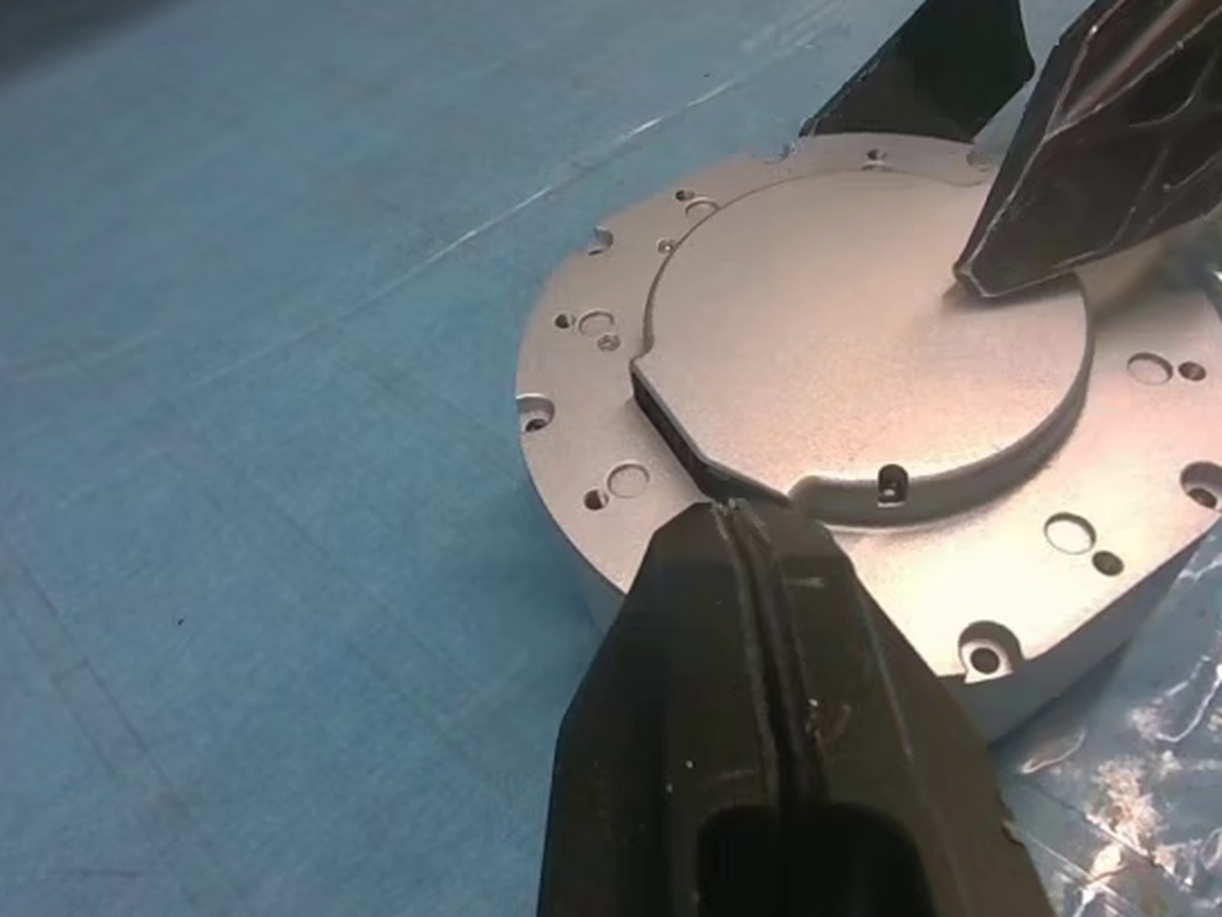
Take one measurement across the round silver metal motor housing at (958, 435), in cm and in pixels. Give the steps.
Real size ≈ 9.4 cm
Edge pixels: (537, 309), (1218, 513)
Apparent size = √((1218 - 537)² + (513 - 309)²) = 711 px
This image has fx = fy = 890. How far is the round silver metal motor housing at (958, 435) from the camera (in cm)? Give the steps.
Distance = focal length × real size / apparent size = 890 × 9.4 / 711 = 11.8 cm
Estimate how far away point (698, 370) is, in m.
0.117
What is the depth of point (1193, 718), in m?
0.121
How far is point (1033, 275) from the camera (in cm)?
11.6
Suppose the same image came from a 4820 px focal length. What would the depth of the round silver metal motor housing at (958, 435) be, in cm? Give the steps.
Distance = focal length × real size / apparent size = 4820 × 9.4 / 711 = 63.7 cm
